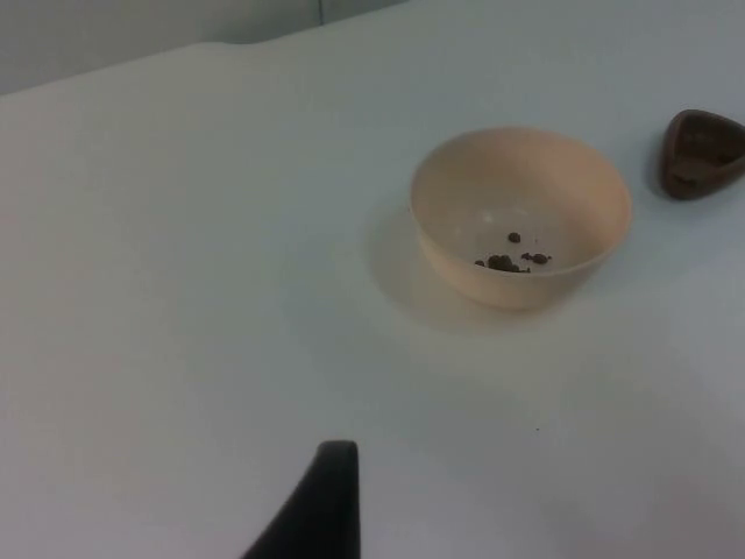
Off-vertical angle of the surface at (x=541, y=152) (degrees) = 17
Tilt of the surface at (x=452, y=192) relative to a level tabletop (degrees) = 76
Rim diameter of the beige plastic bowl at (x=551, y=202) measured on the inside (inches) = 5.4
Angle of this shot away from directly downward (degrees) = 41
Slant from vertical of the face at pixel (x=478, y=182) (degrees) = 15
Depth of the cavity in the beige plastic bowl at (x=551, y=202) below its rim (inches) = 2.6
